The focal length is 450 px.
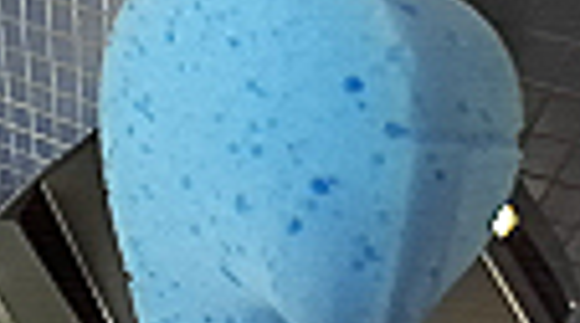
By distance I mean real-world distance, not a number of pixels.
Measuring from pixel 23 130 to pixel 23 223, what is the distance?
398mm

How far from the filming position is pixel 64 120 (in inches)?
29.70

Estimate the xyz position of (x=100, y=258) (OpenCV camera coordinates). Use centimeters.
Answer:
(-21.5, 11.0, 49.3)

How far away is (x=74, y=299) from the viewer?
1.608 feet

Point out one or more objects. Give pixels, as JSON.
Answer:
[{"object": "sponge", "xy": [305, 130]}]

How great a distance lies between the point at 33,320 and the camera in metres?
0.521

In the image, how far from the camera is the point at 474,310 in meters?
0.318

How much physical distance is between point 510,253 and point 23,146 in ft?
2.718

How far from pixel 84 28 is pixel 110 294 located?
0.406 metres

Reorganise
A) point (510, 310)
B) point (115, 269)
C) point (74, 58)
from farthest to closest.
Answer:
point (74, 58), point (115, 269), point (510, 310)

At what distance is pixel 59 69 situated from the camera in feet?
2.320

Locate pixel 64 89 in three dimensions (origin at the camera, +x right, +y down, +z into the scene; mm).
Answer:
(-382, -121, 723)

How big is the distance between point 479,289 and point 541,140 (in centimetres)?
31.7

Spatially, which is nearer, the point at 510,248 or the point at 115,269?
the point at 510,248

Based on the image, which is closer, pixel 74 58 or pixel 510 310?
pixel 510 310

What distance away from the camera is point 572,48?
0.501 meters

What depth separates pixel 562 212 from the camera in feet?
1.939

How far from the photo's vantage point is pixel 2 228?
0.483 m
